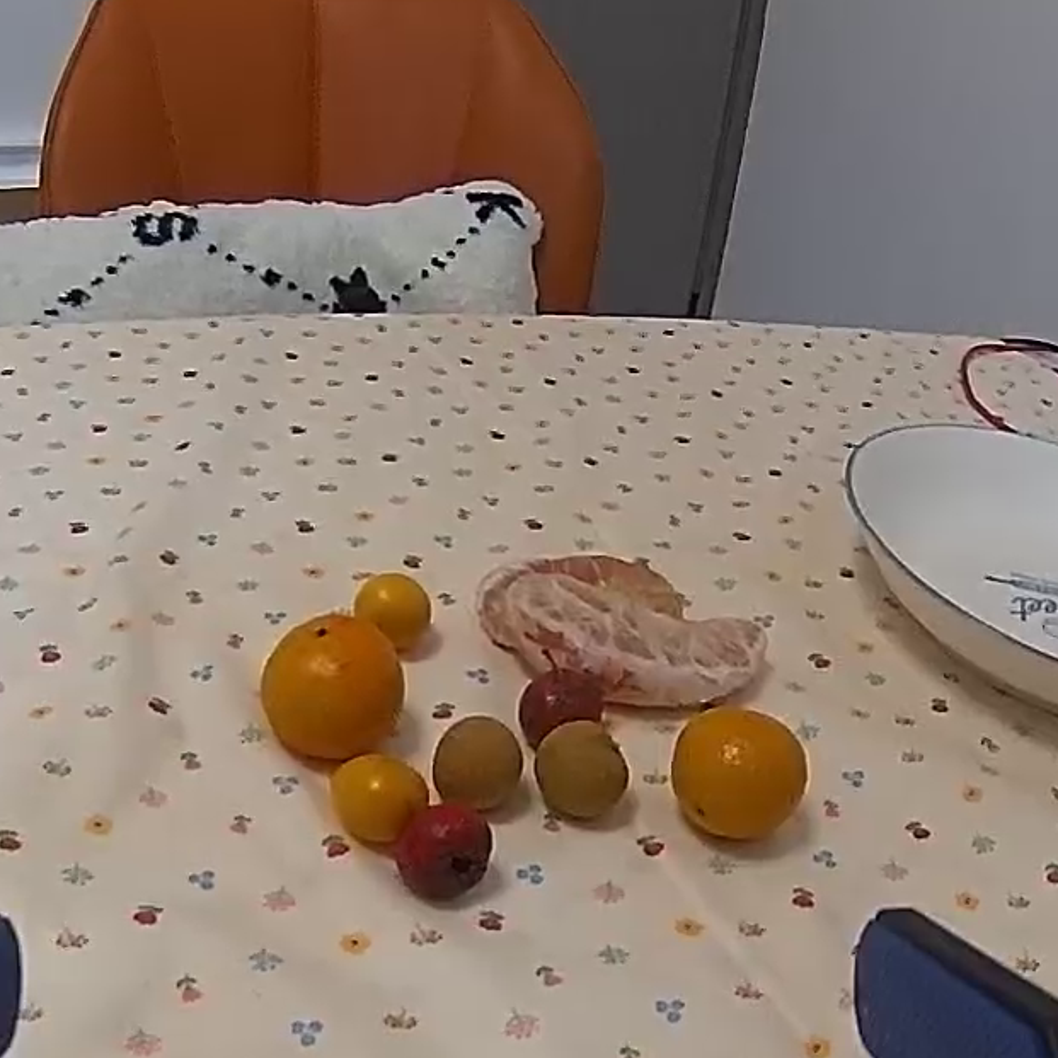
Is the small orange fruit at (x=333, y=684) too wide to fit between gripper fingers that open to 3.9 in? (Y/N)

N.

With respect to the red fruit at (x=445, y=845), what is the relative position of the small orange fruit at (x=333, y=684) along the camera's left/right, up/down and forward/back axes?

Left by 1.2 in, up by 1.5 in, forward by 1.4 in.

